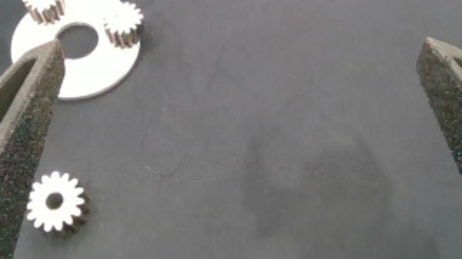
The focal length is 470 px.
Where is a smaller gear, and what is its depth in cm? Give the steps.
Location: (123, 23)
Edge pixels: (109, 39), (140, 14)
Size in pixels = √((140 - 109)² + (39 - 14)²) = 40 px
Physical size ≈ 4.2 cm
Depth = focal length · physical size / size in pixels = 470 · 4.2 / 40 = 49.4 cm
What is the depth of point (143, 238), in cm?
41.4
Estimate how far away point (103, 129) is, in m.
0.466
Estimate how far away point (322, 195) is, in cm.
43.6
